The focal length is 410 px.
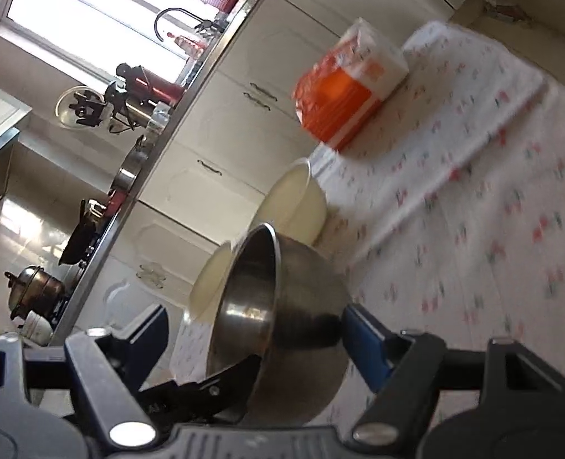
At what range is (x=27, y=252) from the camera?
1.79 m

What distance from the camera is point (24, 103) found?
1929 mm

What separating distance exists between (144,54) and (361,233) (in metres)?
2.04

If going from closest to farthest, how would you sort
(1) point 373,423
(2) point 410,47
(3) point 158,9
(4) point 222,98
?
(1) point 373,423
(2) point 410,47
(4) point 222,98
(3) point 158,9

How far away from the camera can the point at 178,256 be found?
1.80 metres

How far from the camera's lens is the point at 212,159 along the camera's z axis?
170.5cm

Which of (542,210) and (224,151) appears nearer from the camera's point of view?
(542,210)

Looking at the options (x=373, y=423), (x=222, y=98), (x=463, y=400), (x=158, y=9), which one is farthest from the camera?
(x=158, y=9)

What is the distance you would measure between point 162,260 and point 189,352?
1.29 meters

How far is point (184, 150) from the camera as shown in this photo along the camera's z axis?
1.69 m

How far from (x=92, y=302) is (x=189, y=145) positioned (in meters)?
0.74

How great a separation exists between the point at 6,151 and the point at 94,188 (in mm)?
518

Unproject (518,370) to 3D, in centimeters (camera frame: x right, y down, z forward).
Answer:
(5.1, 3.0, 7.5)

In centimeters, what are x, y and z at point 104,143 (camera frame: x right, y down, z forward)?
(-96.0, -46.4, 208.2)

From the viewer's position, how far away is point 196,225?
1.92m

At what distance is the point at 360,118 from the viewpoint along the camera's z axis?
39.9 cm

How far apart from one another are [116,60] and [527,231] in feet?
7.38

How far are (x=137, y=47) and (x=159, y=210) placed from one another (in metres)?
0.89

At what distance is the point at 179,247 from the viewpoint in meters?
1.84

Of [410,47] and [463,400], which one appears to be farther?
[410,47]

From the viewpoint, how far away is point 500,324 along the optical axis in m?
0.16

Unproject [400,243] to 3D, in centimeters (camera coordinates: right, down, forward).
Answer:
(7.6, 0.9, 26.0)

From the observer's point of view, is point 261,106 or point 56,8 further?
point 56,8
